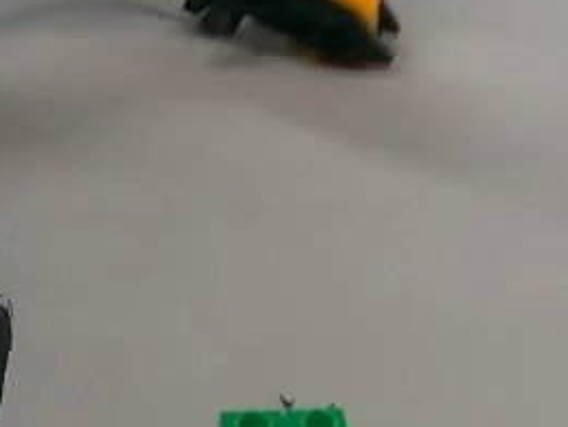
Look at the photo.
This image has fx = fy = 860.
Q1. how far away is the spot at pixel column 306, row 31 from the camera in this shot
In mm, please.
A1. That's 404 mm.

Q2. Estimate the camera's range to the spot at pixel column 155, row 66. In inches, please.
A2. The depth is 15.7 in.

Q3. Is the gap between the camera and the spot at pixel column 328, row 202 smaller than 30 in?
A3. yep

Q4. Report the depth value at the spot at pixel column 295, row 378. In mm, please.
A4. The spot at pixel column 295, row 378 sits about 262 mm away.

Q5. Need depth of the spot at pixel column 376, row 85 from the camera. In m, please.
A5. Its depth is about 0.407 m.

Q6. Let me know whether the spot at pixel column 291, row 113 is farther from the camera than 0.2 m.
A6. yep

